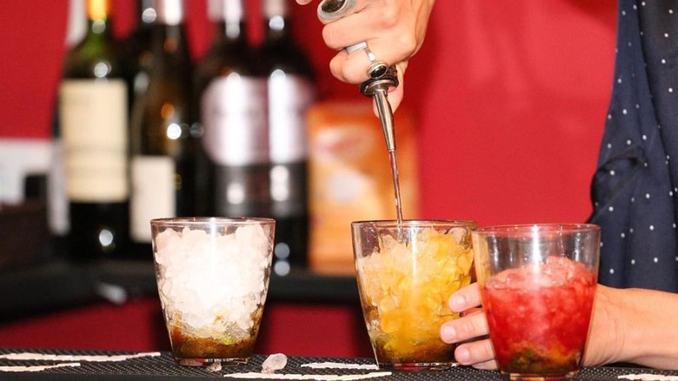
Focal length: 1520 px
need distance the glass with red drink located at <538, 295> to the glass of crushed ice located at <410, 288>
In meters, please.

~0.10 m

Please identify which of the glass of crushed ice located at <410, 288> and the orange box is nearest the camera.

the glass of crushed ice

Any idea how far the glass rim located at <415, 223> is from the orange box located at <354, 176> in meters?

~0.67 m

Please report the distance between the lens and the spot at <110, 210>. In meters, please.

~1.74 m

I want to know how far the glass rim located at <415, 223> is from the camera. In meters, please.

~1.00 m

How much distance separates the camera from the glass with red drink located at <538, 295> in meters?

~0.91 m

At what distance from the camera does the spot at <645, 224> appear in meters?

~1.28 m

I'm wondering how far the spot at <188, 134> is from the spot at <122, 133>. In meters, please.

~0.10 m

